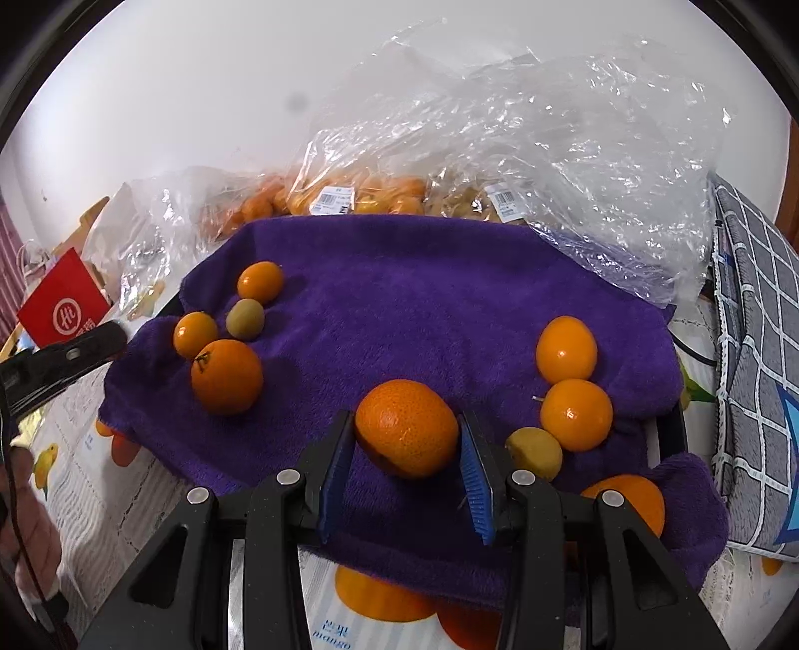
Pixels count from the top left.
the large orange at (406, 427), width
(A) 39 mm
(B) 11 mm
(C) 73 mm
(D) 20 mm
A
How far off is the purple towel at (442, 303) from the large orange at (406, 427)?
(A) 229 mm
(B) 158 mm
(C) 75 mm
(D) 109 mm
D
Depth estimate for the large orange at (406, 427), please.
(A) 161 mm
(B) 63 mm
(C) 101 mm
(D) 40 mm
C
